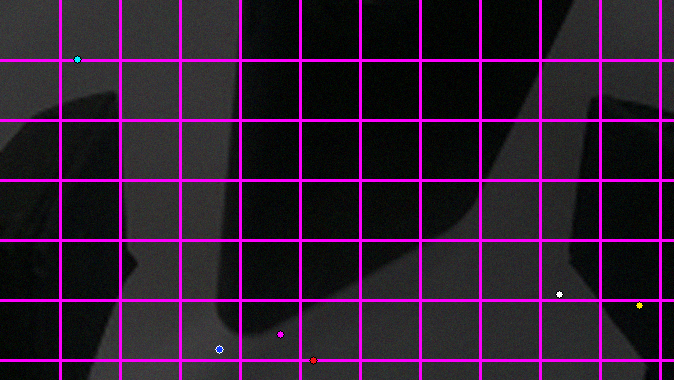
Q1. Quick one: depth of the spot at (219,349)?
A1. It's 0.214 m away.

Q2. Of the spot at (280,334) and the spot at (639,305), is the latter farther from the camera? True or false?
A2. False.

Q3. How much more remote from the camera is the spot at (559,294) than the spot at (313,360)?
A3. About 0.054 m further away.

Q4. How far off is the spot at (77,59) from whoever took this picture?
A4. Roughly 0.236 m.

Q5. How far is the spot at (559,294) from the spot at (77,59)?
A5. Just about 0.179 m.

